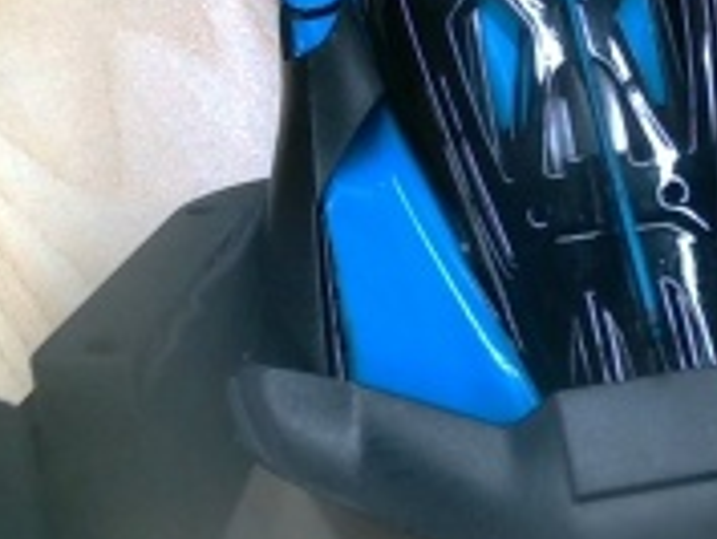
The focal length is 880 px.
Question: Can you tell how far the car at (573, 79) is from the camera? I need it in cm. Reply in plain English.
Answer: About 7.3 centimetres.

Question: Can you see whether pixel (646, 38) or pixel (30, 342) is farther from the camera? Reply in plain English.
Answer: Pixel (30, 342) is farther.

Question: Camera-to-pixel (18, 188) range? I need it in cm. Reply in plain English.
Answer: The depth is 12.6 centimetres.

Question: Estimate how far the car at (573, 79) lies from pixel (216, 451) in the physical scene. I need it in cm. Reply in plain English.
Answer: My estimate is 4.3 centimetres.

